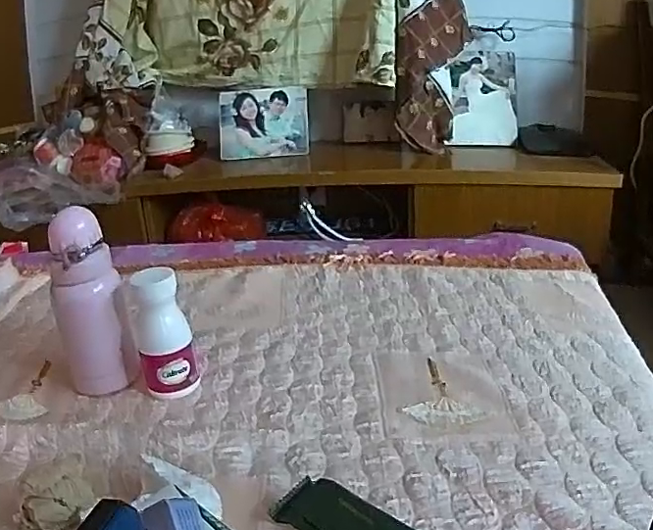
As far as I can tell, the point at [508, 173] is 146.5 cm from the camera.
From the lens, the point at [529, 496] is about 36.5 cm away.
The point at [508, 173] lies at a distance from the point at [557, 200] of about 14.5 cm.
The depth of the point at [557, 200] is 146.2 cm.
Depth comparison of the point at [194, 494] and the point at [371, 90]: the farther is the point at [371, 90].
As far as I can tell, the point at [572, 373] is 50.5 cm from the camera.
A string stretched from the point at [8, 347] to the point at [529, 496] would measure 57.1 cm.
A string stretched from the point at [572, 373] to the point at [194, 494] would measure 34.4 cm.
